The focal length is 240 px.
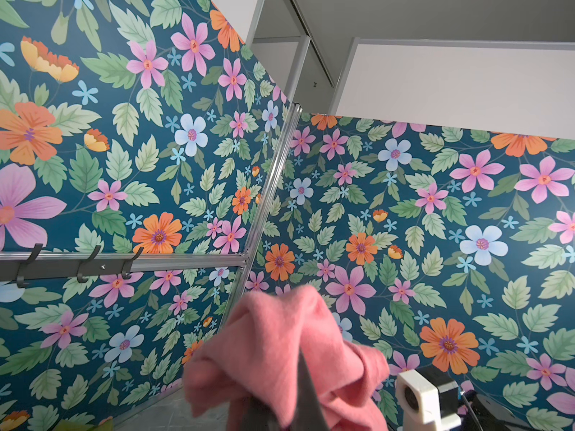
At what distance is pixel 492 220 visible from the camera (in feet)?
1.844

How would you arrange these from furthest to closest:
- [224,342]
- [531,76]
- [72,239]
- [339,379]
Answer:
[531,76] > [72,239] > [339,379] > [224,342]

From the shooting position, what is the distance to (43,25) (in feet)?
1.083

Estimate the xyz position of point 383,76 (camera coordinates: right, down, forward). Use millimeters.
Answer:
(311, -421, 785)

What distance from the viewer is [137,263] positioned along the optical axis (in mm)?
521

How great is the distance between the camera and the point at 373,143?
71.6cm

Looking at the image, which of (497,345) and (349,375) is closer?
(349,375)

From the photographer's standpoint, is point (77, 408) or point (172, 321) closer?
point (77, 408)

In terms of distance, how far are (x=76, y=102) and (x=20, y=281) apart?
269 mm

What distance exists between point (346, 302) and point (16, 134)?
0.751m

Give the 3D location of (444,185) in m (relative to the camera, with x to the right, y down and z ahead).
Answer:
(0.400, -0.070, 0.618)

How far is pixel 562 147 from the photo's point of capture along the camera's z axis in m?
0.522

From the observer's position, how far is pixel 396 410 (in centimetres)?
61.5

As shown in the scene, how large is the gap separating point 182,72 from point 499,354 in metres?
0.889

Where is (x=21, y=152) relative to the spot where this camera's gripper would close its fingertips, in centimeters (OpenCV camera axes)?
(-38.9, -13.9, 25.6)

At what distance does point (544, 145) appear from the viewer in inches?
21.08

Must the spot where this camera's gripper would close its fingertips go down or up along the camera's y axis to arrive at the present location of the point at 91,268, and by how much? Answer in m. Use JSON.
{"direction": "down", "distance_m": 0.040}

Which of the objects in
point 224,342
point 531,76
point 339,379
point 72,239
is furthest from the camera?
point 531,76

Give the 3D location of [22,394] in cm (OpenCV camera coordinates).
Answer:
(-49.1, 31.2, 43.6)

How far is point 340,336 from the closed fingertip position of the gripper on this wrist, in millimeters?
30

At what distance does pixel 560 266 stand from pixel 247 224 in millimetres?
786

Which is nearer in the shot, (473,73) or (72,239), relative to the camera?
(72,239)

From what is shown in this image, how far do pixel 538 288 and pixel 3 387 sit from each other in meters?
1.044

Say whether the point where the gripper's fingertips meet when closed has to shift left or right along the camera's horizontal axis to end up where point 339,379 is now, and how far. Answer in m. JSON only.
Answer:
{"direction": "right", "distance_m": 0.024}

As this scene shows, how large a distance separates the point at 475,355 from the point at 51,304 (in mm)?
887

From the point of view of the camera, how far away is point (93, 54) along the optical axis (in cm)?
38.0

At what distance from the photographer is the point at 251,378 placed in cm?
6.8
